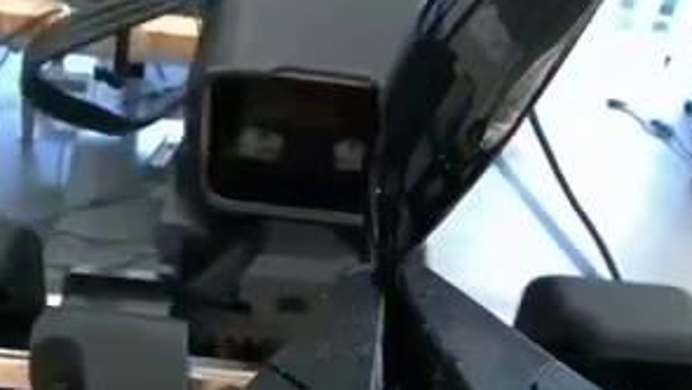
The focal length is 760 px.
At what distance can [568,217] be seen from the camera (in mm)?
3293

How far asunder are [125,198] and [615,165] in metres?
2.622

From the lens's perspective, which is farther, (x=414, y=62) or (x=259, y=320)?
(x=259, y=320)

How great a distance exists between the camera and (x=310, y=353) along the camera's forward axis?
0.255 feet

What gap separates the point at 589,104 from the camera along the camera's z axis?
15.731 feet

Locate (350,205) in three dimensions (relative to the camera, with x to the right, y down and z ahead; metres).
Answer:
(0.001, 0.002, 0.173)

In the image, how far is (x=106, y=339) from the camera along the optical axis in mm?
151

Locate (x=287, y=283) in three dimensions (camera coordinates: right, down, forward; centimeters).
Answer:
(-1.3, 2.0, 17.1)

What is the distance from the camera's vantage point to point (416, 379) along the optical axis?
9.0 cm

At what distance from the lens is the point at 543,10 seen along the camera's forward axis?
91 millimetres

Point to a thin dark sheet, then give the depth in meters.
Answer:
(533,5), 0.091 meters

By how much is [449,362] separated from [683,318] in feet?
0.365

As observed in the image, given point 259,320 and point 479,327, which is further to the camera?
point 259,320

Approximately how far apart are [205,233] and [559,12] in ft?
0.346

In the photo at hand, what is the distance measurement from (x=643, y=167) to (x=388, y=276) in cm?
415.7

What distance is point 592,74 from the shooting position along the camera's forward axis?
16.364 feet

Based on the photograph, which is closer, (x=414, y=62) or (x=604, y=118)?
(x=414, y=62)

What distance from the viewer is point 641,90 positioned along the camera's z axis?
15.792 feet
